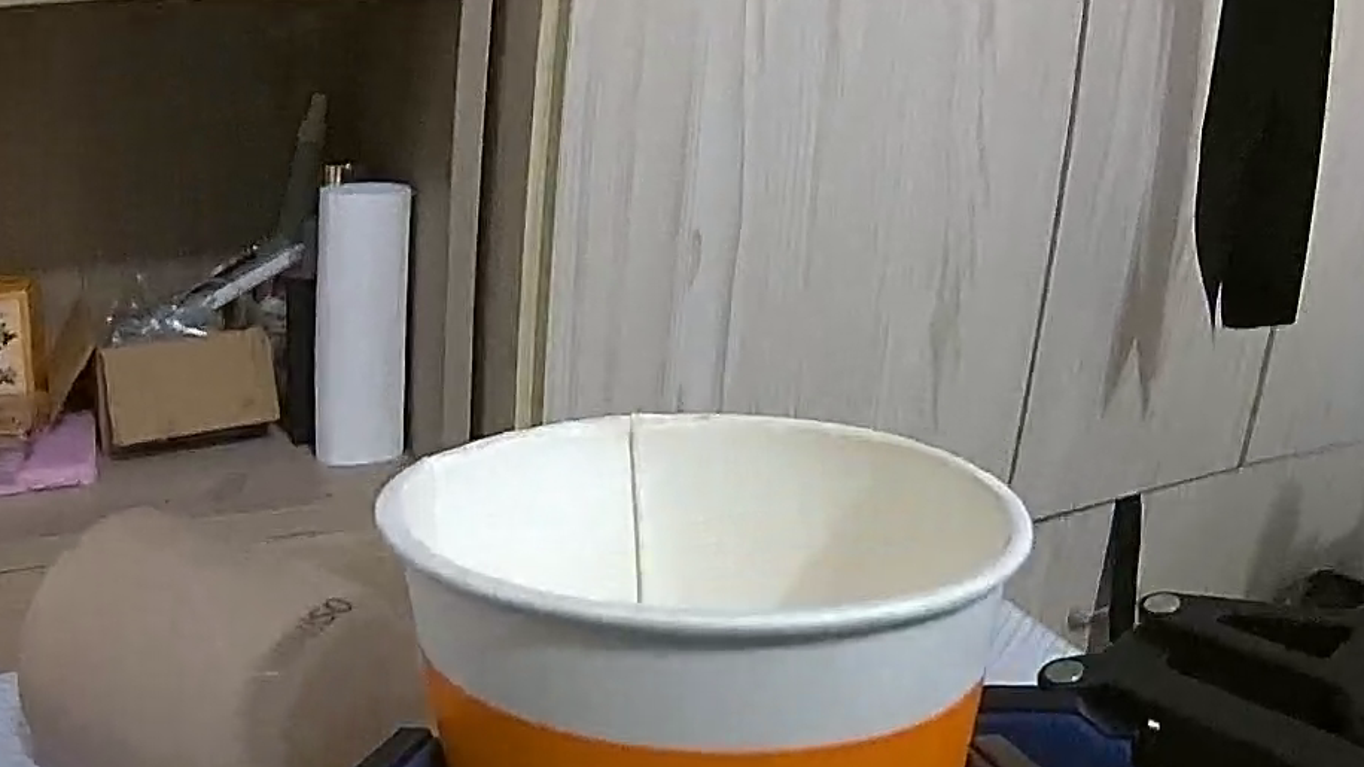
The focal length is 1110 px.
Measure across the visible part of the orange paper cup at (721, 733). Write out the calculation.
Physical size ≈ 5.8 cm
Opposite edges: (441, 735), (971, 732)
Apparent size = √((971 - 441)² + (735 - 732)²) = 530 px
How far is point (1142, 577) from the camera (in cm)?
98.1
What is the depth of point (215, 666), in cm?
21.7
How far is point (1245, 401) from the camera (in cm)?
97.8
